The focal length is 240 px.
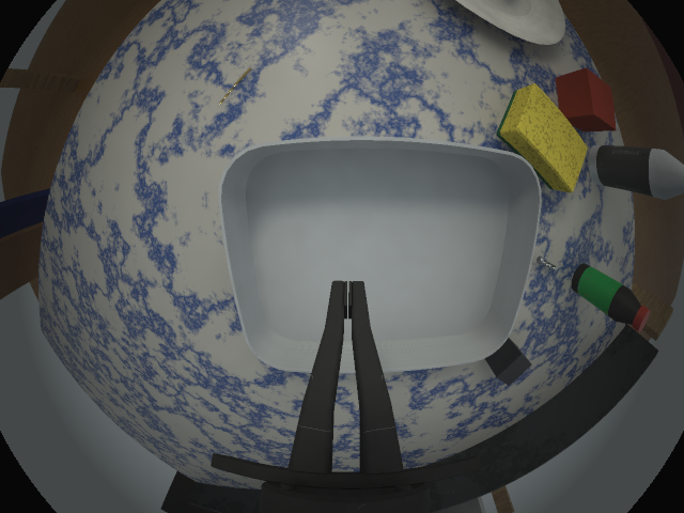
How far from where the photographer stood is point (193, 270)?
24.1 cm

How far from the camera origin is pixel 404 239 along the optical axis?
0.722 ft

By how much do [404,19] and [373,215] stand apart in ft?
0.69

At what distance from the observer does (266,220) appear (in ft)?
0.71

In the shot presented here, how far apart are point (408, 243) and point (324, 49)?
0.674 ft

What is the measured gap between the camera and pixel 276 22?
15.1 cm

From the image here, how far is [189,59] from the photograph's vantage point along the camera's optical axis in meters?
0.16

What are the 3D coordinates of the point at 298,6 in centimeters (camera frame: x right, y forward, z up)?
(-4.4, 14.4, 25.3)

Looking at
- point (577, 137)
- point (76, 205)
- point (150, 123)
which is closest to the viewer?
point (577, 137)

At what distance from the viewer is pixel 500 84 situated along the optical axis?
0.16 metres

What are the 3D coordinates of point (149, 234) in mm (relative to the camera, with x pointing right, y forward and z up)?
(-238, 227, 27)

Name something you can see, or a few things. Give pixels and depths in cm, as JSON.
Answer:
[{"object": "bolt", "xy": [545, 263], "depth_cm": 21.9}, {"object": "sponge", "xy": [543, 138], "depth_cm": 14.7}, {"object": "bottle", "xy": [601, 296], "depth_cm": 17.3}, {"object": "bin", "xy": [384, 233], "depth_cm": 21.9}, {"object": "block", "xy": [508, 362], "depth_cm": 23.1}]

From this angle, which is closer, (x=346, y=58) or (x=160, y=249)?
(x=346, y=58)

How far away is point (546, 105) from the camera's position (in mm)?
135

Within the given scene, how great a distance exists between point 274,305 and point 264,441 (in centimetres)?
35.5

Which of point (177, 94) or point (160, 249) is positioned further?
point (160, 249)

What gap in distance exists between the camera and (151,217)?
22.0cm

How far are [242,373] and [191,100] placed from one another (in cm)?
34.9
